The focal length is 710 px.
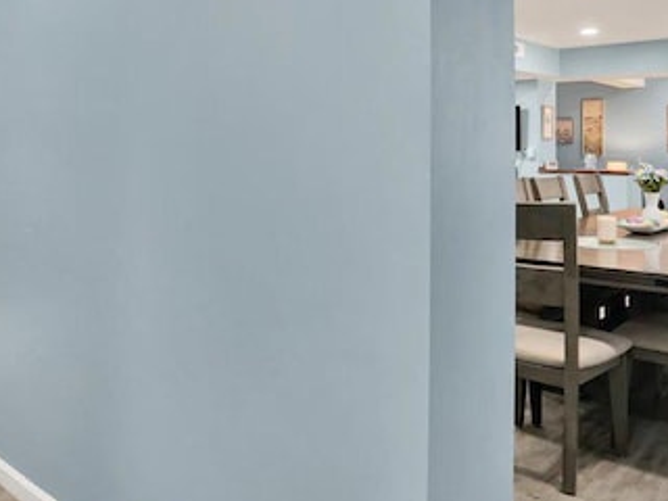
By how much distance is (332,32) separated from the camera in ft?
4.71

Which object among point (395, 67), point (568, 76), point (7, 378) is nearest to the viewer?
point (395, 67)

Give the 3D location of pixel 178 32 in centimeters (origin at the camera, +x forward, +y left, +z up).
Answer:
(177, 40, 56)

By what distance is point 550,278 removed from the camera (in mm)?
2709

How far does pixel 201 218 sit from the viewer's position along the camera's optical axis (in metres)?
1.77

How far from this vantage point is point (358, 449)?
1502 millimetres

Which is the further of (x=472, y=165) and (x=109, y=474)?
(x=109, y=474)

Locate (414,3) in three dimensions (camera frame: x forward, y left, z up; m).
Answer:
(1.30, -0.15, 0.46)

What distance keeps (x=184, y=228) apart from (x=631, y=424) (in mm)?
2479

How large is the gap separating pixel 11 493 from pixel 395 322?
6.34 feet

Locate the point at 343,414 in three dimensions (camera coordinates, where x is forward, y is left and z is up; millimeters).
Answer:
(1520, -15, -333)

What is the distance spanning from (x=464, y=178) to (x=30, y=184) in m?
1.64

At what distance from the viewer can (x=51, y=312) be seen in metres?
2.35

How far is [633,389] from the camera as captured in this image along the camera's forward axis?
384cm

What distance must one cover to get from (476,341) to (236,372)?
57 cm

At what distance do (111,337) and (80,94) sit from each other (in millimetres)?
752

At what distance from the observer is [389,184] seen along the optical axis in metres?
1.38

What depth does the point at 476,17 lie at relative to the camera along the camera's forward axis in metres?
1.42

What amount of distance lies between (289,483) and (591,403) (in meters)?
2.44

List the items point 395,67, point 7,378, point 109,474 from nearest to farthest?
1. point 395,67
2. point 109,474
3. point 7,378

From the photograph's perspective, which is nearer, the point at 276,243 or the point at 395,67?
the point at 395,67

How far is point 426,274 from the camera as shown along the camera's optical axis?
135cm

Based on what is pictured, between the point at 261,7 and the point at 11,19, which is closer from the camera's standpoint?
the point at 261,7
